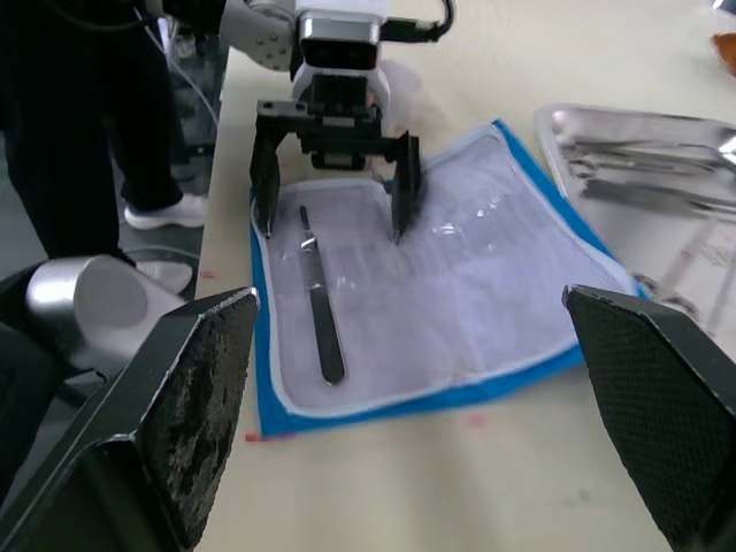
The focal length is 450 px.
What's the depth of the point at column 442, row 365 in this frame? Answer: 8.5 inches.
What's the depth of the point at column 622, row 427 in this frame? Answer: 3.1 inches.
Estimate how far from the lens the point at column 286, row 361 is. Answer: 8.3 inches.
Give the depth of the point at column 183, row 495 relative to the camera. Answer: 2.5 inches.
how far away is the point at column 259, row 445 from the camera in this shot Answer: 7.3 inches.
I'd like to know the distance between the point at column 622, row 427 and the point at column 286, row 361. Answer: 6.1 inches.
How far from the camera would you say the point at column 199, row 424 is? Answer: 2.7 inches.
